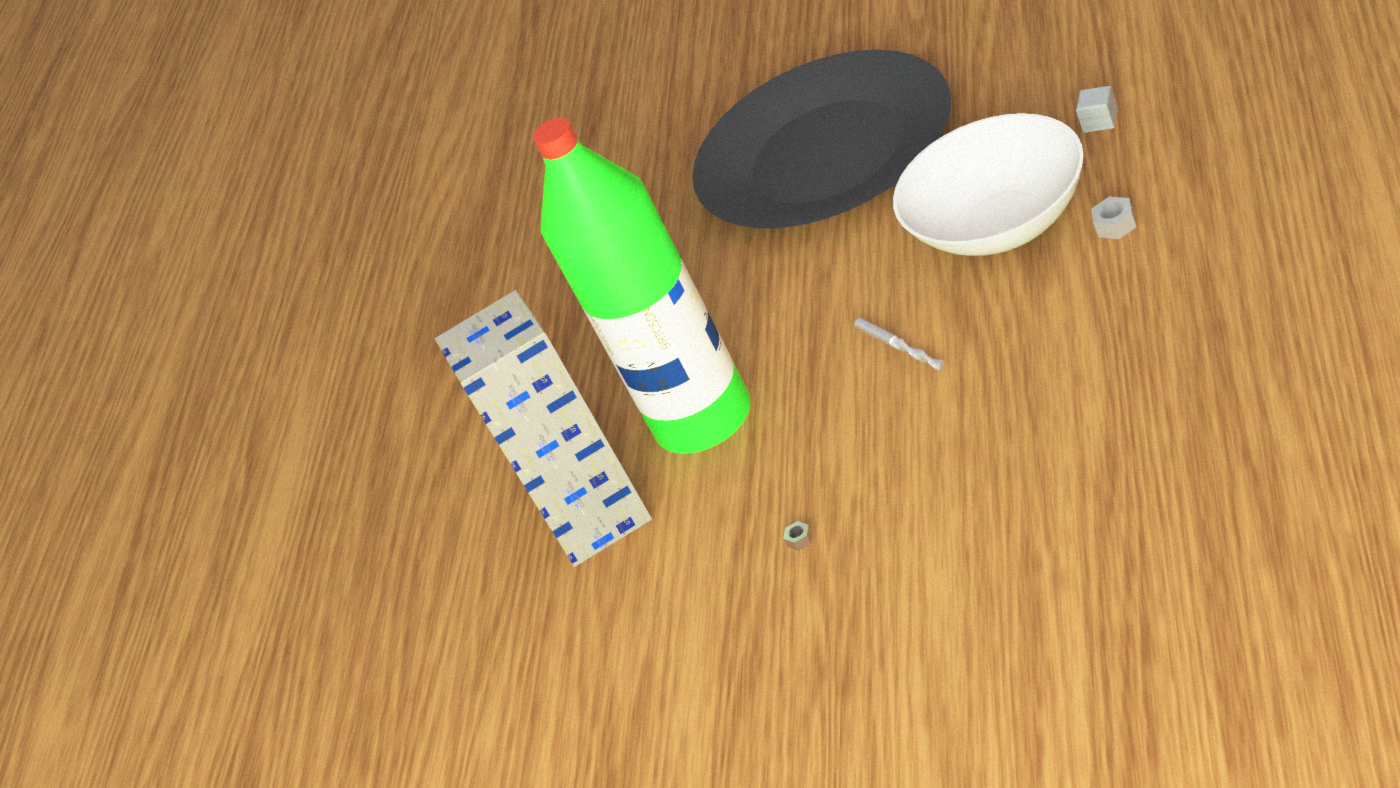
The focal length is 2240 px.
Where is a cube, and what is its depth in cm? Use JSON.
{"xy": [1096, 109], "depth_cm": 193.6}
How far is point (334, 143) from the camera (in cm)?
244.4
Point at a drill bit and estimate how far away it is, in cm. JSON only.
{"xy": [897, 343], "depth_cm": 184.1}
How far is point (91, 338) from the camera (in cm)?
234.2
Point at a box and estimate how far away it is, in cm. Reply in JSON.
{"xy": [543, 427], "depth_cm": 172.1}
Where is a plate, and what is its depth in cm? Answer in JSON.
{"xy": [821, 138], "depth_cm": 209.6}
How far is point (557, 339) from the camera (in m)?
2.033
